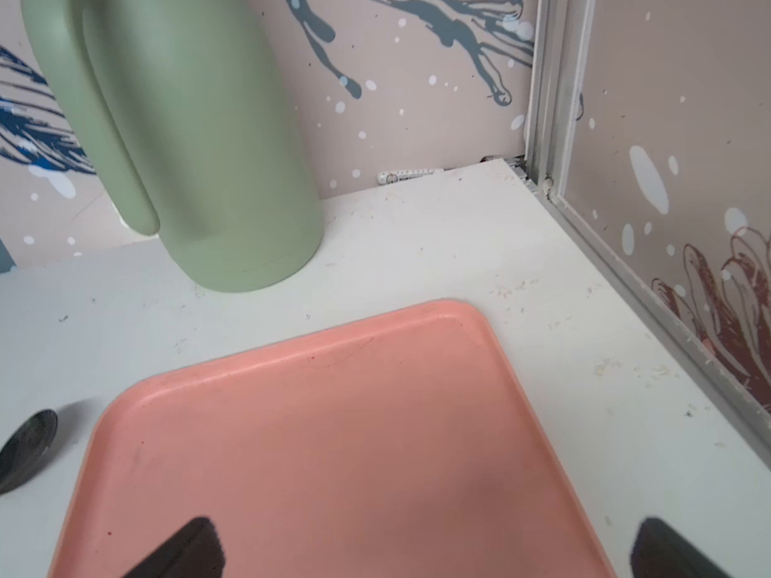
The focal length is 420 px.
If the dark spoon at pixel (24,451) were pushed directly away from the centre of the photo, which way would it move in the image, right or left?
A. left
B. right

A

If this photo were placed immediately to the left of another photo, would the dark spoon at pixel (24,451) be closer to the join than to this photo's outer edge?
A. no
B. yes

A

